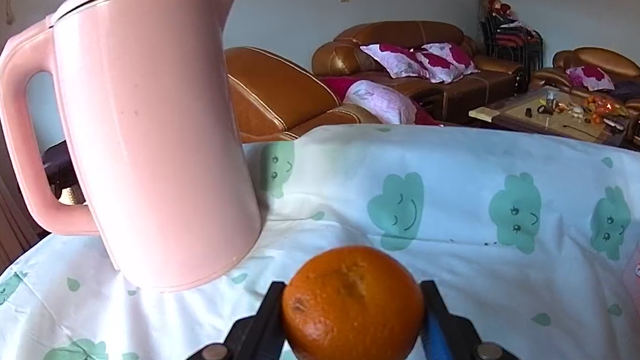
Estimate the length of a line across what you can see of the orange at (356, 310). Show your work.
Real span ≈ 4.4 cm
Opposite edges: (290, 344), (416, 281)
Span in pixels = sqrt((416 - 290)^2 + (344 - 281)^2) = 141 px
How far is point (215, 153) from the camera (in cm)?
20.5
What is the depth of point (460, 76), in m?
2.519
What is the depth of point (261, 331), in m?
0.085
